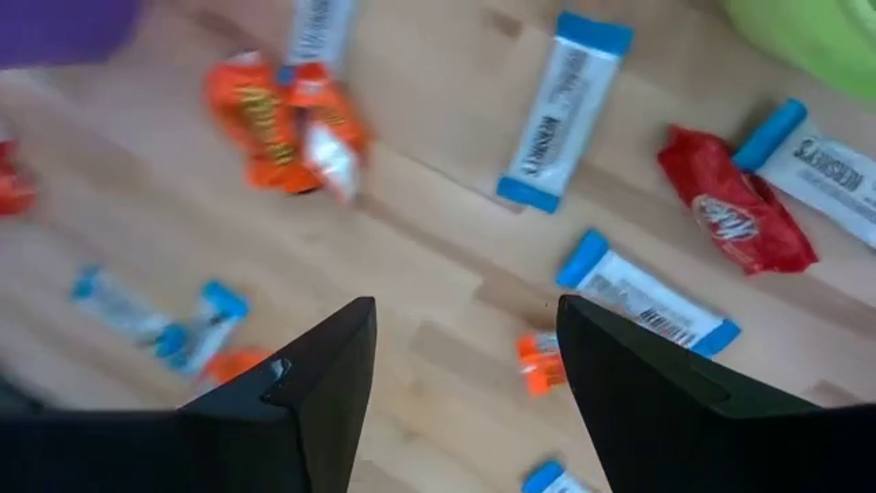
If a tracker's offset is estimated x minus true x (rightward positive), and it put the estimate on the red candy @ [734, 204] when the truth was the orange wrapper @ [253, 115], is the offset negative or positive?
positive

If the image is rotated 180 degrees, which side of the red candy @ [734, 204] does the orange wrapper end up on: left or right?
right

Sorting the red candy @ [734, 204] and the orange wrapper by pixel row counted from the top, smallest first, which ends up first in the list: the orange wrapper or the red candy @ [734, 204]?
the orange wrapper

